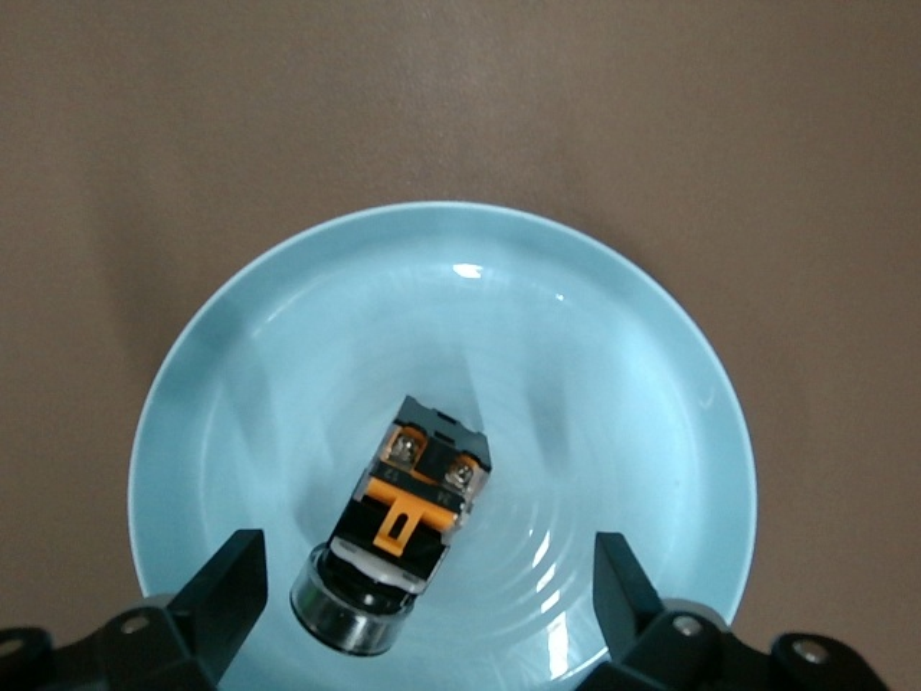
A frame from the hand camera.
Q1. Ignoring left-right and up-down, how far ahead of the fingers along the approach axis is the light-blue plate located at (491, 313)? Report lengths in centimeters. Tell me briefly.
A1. I'd say 1.7 cm.

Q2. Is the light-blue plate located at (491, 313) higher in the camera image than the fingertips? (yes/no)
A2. Yes.

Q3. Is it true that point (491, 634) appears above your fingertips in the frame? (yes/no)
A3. No.

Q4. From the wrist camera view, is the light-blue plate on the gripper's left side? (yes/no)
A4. No

